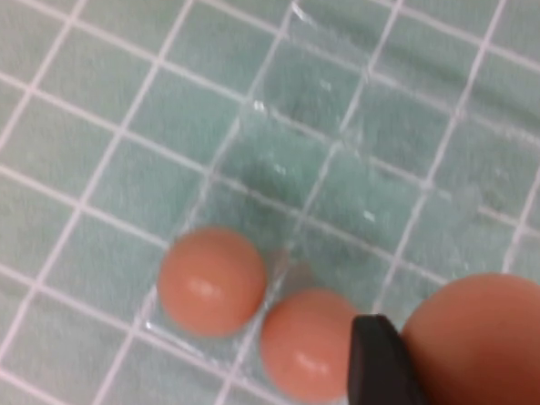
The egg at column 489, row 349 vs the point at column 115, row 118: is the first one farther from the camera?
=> no
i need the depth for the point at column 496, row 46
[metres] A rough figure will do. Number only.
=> 0.29
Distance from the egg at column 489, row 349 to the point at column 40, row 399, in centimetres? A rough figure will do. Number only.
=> 20
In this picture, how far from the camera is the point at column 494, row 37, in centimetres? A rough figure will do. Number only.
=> 29
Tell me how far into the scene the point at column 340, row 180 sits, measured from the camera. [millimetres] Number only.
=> 269
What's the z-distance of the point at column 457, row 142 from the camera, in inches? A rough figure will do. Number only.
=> 11
